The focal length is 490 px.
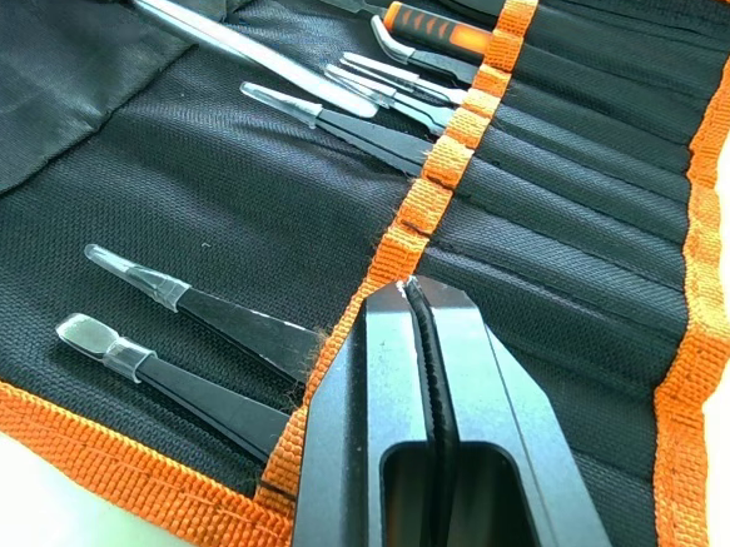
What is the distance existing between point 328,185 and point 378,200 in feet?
0.04

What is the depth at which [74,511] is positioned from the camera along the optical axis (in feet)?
0.27

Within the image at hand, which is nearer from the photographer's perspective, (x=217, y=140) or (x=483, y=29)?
(x=217, y=140)

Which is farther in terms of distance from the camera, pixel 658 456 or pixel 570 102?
pixel 570 102

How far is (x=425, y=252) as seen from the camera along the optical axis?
115 millimetres

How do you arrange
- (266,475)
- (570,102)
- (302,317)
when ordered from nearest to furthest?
(266,475) < (302,317) < (570,102)

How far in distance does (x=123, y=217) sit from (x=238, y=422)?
0.191 feet

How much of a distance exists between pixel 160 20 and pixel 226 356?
106 millimetres

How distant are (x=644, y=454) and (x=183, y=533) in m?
0.09

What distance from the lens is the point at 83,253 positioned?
109mm

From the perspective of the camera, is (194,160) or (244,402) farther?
(194,160)

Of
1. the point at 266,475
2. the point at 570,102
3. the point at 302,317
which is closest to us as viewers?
the point at 266,475

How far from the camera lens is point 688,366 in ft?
0.33

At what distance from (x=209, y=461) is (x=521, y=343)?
6.8cm

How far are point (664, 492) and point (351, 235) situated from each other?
0.08 meters

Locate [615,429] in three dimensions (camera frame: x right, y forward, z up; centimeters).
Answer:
(5.0, 9.7, -3.1)

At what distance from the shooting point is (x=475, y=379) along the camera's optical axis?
0.215 ft

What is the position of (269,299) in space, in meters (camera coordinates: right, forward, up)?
(-0.021, 0.110, -0.006)

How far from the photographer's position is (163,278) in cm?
10.5

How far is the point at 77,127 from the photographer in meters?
0.12

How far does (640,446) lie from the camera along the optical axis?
0.315ft

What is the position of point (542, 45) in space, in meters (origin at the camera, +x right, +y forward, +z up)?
(0.055, 0.150, 0.071)

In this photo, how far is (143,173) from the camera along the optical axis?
4.82 inches
